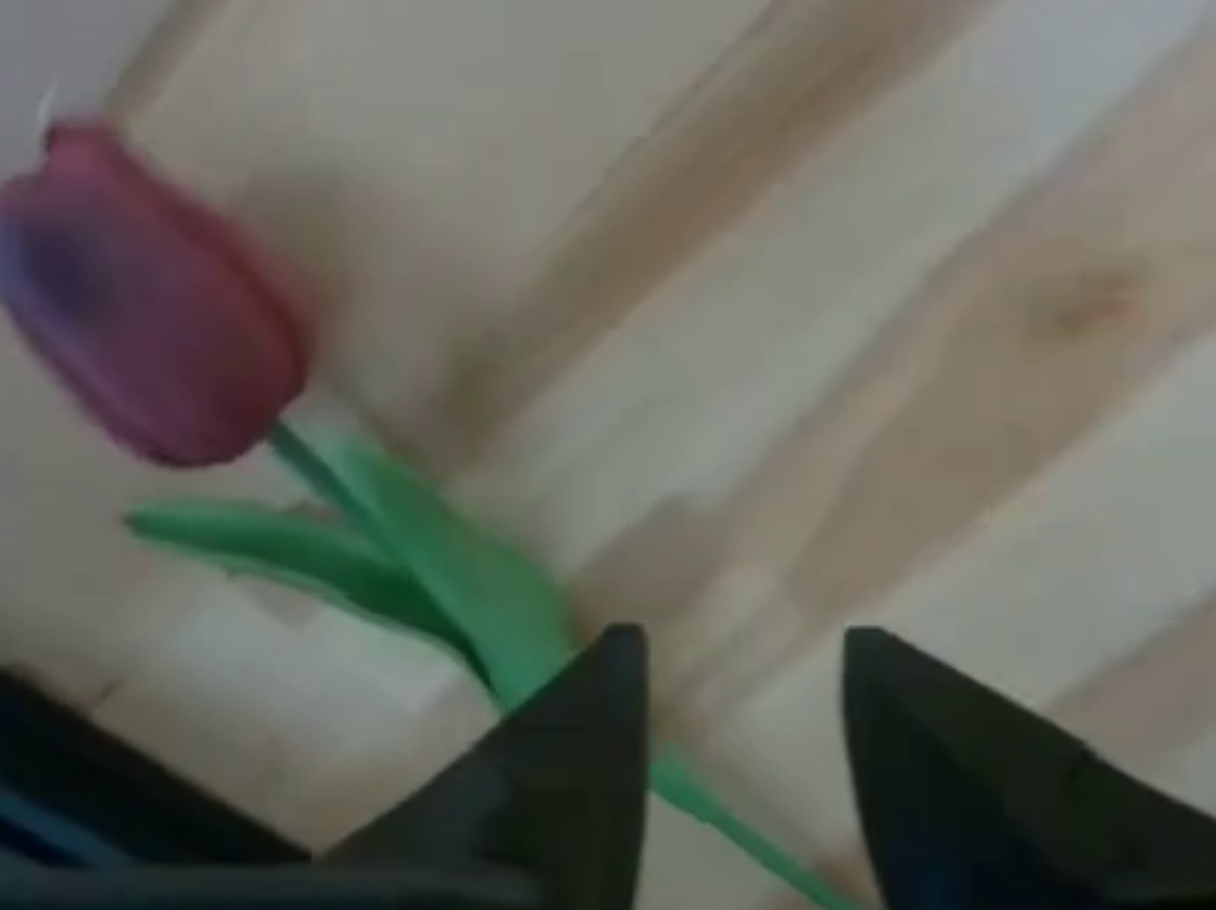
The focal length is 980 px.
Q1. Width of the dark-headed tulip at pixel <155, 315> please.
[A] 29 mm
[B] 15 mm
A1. [A] 29 mm

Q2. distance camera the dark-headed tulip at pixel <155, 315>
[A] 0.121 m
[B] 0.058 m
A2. [A] 0.121 m

